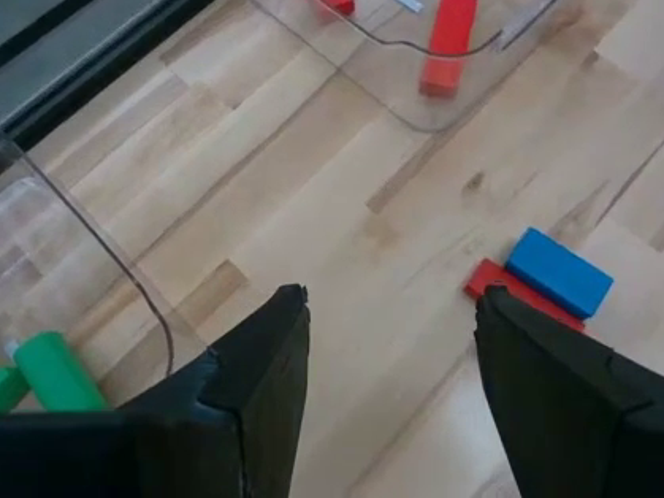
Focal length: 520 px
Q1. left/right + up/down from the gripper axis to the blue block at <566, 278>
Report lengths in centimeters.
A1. right by 12.5 cm, down by 8.8 cm

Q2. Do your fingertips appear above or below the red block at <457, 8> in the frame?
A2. below

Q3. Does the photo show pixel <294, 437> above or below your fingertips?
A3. below

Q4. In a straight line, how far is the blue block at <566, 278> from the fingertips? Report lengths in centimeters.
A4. 24.3 cm

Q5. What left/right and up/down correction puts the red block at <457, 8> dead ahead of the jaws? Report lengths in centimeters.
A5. right by 7.6 cm, up by 7.2 cm

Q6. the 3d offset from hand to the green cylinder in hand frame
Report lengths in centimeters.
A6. left by 18.2 cm, down by 14.4 cm, forward by 15.6 cm

